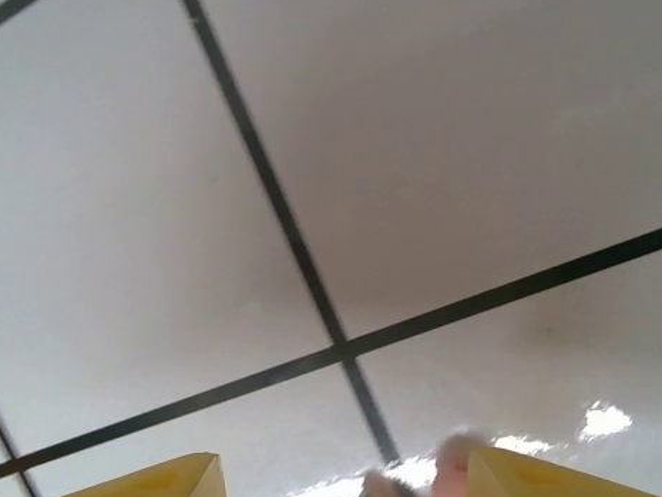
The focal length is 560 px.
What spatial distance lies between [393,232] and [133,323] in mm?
67

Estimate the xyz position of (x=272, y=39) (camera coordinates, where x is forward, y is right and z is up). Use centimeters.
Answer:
(11.6, -1.2, 4.3)

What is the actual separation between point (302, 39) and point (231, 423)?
3.47 inches

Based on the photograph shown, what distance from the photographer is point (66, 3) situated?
0.125 m

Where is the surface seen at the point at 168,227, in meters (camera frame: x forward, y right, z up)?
(0.129, -0.037, 0.005)

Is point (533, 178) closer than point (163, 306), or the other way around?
point (533, 178)

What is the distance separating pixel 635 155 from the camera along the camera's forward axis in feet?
0.343

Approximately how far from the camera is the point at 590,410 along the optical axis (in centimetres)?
11.4

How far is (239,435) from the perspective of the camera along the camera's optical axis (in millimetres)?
133

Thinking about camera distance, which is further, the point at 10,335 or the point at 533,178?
the point at 10,335

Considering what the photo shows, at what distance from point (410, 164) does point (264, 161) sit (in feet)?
0.102

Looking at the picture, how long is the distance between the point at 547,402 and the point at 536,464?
37 millimetres

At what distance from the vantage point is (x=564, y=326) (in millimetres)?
112

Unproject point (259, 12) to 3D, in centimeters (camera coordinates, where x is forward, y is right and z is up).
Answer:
(11.6, -1.4, 4.8)

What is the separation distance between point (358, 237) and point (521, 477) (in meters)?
0.058

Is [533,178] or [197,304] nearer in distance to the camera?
[533,178]

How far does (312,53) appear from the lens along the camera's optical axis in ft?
0.377

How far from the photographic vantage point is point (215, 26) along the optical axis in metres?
0.119

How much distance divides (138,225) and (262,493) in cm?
7.1

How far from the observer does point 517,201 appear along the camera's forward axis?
0.363 feet

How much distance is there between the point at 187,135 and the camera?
0.124 meters
